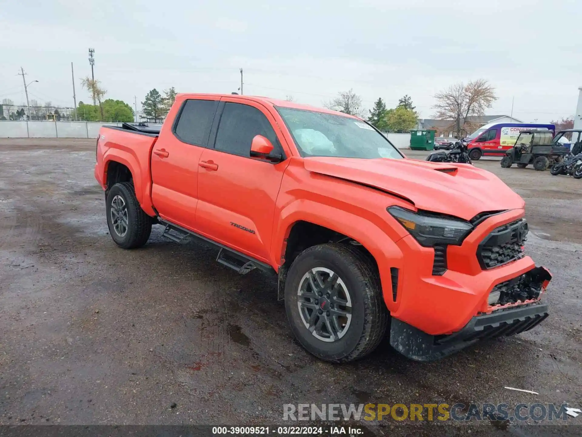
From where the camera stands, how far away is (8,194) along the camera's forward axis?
9367 millimetres

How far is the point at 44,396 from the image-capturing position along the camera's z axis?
2535 millimetres

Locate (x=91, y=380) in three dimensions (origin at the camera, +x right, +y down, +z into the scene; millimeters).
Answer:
(-1335, 1081, 2707)

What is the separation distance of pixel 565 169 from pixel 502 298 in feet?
63.2

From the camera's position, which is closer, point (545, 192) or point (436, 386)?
point (436, 386)

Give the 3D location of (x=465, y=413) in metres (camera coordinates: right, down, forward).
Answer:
(1.10, 1.23, 2.56)

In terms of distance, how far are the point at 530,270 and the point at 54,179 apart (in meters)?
12.7

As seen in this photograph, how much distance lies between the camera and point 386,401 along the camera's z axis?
8.63 feet

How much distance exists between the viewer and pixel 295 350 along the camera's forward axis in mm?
3195

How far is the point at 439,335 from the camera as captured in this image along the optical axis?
2578mm

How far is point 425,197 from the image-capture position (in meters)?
2.53

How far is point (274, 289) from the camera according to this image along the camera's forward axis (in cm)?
443

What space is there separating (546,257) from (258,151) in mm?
4837

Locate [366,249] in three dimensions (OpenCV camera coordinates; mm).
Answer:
(549, 225, 2961)

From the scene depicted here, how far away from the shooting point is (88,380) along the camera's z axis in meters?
2.70

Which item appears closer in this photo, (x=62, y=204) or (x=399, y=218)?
(x=399, y=218)

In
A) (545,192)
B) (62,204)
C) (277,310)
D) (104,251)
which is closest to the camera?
(277,310)

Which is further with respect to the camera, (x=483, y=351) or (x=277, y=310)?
(x=277, y=310)

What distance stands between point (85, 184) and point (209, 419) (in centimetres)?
1045

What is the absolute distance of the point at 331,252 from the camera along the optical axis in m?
2.85

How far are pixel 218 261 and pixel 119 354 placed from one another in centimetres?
123

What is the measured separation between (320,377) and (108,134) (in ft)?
14.5

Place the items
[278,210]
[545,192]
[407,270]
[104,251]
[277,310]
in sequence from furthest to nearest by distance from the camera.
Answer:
[545,192] → [104,251] → [277,310] → [278,210] → [407,270]
